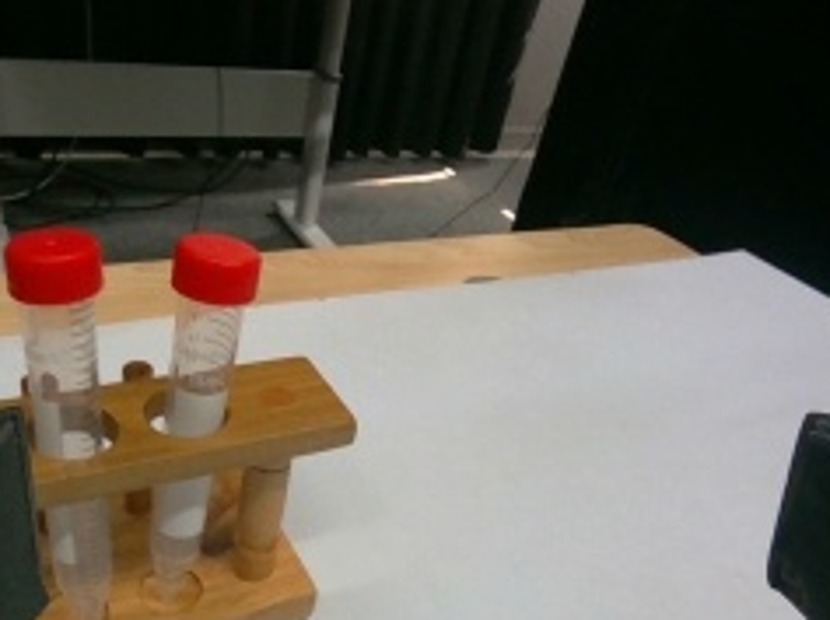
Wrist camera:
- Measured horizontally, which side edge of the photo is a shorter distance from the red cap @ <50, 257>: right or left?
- Left.
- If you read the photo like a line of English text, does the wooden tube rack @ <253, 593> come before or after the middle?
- Before.
